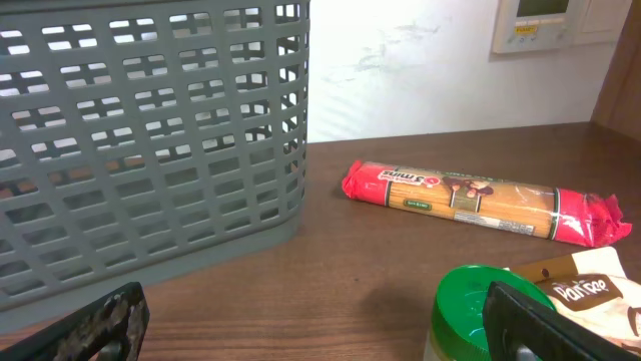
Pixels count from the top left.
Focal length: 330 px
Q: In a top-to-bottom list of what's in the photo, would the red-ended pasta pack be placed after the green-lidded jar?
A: no
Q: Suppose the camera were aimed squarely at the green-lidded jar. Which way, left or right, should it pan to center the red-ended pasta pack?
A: right
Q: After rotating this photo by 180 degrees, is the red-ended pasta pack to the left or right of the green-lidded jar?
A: left
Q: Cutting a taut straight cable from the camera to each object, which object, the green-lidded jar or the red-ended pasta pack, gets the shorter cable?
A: the green-lidded jar
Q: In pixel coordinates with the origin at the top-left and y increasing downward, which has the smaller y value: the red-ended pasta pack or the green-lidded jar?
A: the red-ended pasta pack
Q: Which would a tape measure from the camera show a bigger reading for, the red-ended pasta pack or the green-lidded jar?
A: the red-ended pasta pack
